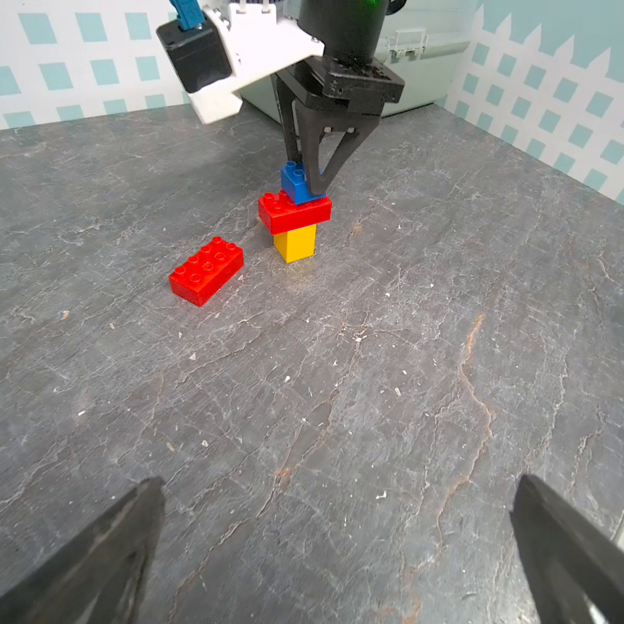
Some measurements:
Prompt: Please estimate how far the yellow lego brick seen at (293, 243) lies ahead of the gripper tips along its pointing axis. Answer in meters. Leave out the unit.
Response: 0.267

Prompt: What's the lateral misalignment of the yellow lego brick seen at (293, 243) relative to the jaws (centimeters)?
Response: left 4.1

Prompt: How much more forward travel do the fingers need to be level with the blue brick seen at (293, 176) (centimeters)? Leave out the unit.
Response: 26.1

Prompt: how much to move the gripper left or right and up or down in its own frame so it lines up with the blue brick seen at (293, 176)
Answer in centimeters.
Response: left 3.7 and up 4.3

